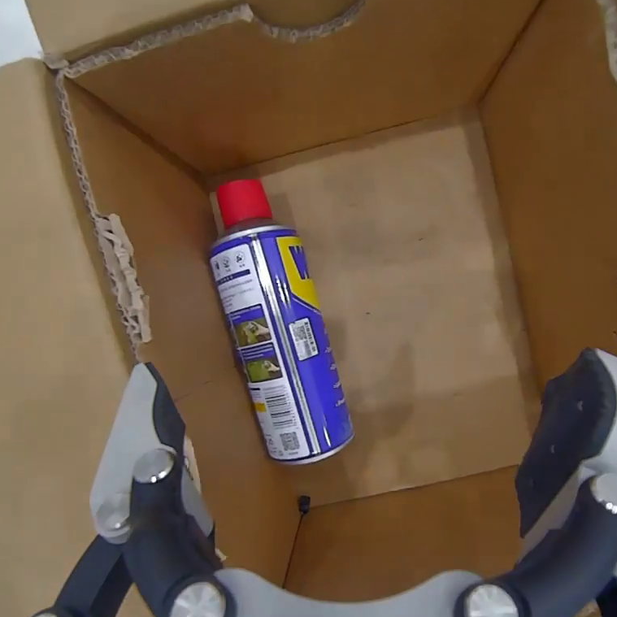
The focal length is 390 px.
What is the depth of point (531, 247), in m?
0.26
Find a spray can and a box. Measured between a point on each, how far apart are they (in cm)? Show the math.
Spray can: pixel (281, 338), depth ≈ 24.9 cm
Box: pixel (359, 69), depth ≈ 20.3 cm
Difference in the image plane ≈ 15.3 cm
Depth difference = 24.9 − 20.3 = 4.6 cm
Total distance = √(difference in the image plane² + depth difference²) = √(15.3² + 4.6²) = 16.0 cm
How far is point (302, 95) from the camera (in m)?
0.21
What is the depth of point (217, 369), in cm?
23.5
